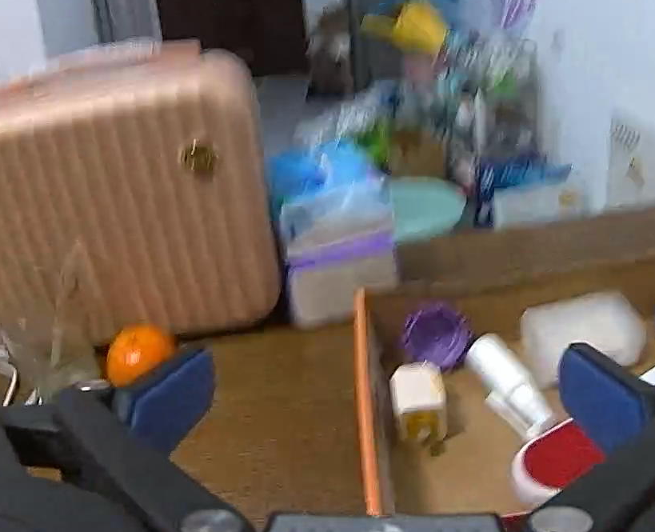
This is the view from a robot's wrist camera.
Which lies at a shorter distance from the camera: the spot at column 1, row 106 or the spot at column 367, row 453? Reply in plain English.
The nearer to the camera, of the spot at column 1, row 106 and the spot at column 367, row 453, is the spot at column 367, row 453.
How far back from the lens is the spot at column 421, row 15? Round it. Reply in plain English.
In camera coordinates, the spot at column 421, row 15 has a depth of 247 centimeters.
What is the direct line distance between the spot at column 606, row 286 and the spot at column 425, row 147? Round it. Reply in plain English.
The spot at column 606, row 286 and the spot at column 425, row 147 are 200 centimeters apart.
which is nearer, the spot at column 425, row 147 or the spot at column 193, row 123
Reply in plain English.
Of the spot at column 425, row 147 and the spot at column 193, row 123, the camera is closer to the spot at column 193, row 123.
I'd like to know the distance between the spot at column 421, row 15 and the spot at column 367, row 453. Round it. Reply in plain English.
The spot at column 367, row 453 lies at a distance from the spot at column 421, row 15 of about 250 centimeters.
In this image, is the spot at column 606, row 286 over 100 centimeters away from the camera?
no
From the camera, how far is the spot at column 109, row 144? Round it. Reply in plain English.
From where the picture was taken, the spot at column 109, row 144 is about 45 centimeters away.
If you stretched a string from the spot at column 109, row 144 straight to the spot at column 193, row 123, how long would it be? Round it. Reply in plain English.
As the crow flies, the spot at column 109, row 144 to the spot at column 193, row 123 is 7 centimeters.
